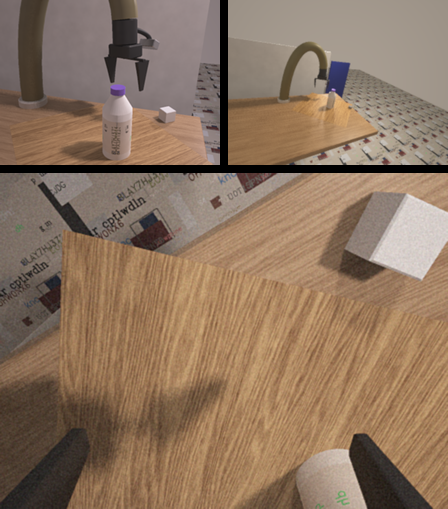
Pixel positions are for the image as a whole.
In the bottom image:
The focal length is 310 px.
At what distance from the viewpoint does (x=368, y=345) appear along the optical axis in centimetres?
21.9

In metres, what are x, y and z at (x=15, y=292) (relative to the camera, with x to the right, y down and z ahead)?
(-0.688, -0.160, 1.036)

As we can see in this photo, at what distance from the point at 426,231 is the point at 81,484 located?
0.985ft

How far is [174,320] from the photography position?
20.1 centimetres

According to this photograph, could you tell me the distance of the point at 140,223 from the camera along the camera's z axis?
3.160 feet

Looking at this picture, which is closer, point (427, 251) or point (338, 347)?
point (427, 251)

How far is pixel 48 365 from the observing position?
21.0 cm

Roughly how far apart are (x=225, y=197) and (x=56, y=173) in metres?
0.483

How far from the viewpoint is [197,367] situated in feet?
0.717

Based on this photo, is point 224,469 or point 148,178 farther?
point 148,178

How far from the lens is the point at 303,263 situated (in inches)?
7.48

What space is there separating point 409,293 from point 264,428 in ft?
0.458

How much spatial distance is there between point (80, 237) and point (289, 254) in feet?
0.391

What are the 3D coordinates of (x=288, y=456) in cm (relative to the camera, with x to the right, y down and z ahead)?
(5.4, 9.7, 26.3)

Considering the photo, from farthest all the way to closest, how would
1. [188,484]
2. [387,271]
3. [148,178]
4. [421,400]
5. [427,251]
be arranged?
1. [148,178]
2. [188,484]
3. [421,400]
4. [387,271]
5. [427,251]

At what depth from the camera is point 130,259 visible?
0.182 meters

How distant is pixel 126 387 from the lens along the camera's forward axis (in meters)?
0.222

